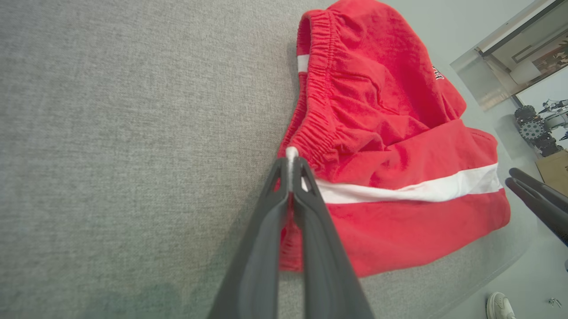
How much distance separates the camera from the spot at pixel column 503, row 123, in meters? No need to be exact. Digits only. 2.23
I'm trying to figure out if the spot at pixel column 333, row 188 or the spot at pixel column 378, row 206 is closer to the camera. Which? spot at pixel column 333, row 188
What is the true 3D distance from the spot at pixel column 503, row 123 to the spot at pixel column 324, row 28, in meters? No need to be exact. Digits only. 3.14
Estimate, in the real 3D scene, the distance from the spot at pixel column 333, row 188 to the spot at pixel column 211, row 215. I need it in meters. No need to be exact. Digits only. 0.07
